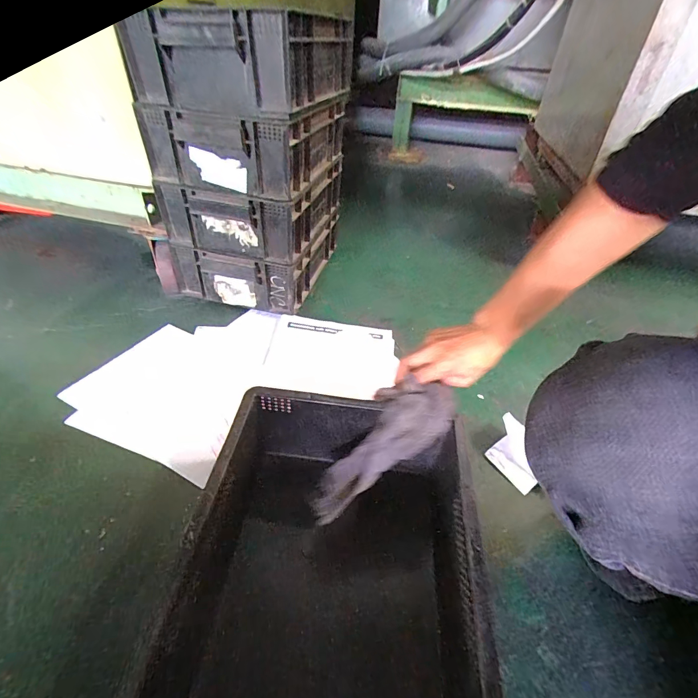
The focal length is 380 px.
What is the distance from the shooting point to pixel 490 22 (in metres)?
1.628

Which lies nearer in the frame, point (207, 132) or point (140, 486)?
point (140, 486)

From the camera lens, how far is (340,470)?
424mm

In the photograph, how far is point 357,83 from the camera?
1.737 m

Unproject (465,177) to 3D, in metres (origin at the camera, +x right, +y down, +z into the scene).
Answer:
(0.516, -0.763, 1.680)

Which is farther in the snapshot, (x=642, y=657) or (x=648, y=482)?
(x=642, y=657)

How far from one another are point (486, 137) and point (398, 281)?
4.569ft

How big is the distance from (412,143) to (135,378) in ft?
6.036

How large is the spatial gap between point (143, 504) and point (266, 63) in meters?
0.603

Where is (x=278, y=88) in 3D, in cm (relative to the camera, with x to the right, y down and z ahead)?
(-11.3, -41.7, 60.3)

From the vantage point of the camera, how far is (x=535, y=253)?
0.378m

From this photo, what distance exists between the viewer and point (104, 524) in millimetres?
433

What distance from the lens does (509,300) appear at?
1.327 feet

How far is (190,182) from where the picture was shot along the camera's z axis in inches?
23.72

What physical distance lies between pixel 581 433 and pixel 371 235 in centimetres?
100.9

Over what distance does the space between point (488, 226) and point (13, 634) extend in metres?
1.615

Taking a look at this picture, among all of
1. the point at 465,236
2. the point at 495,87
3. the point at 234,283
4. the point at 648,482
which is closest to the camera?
the point at 648,482

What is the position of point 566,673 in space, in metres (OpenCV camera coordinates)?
(0.201, 0.300, 0.349)

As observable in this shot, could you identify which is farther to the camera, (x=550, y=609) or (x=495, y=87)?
(x=495, y=87)

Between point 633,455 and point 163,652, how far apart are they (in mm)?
415

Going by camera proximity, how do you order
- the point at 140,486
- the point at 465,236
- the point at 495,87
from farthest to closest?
the point at 495,87 > the point at 465,236 > the point at 140,486

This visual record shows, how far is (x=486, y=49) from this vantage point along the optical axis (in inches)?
57.53

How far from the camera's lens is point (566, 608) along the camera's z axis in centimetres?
38.8
